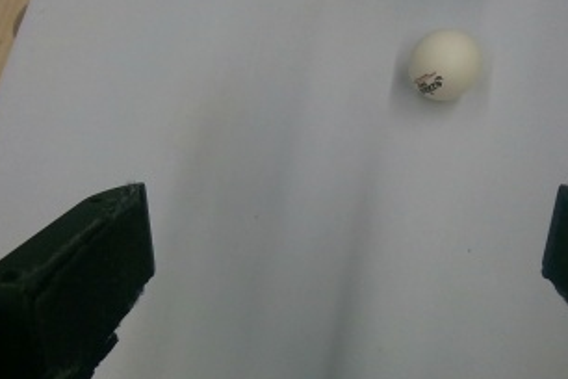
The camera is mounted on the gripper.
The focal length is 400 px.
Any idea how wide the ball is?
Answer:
4.0 cm
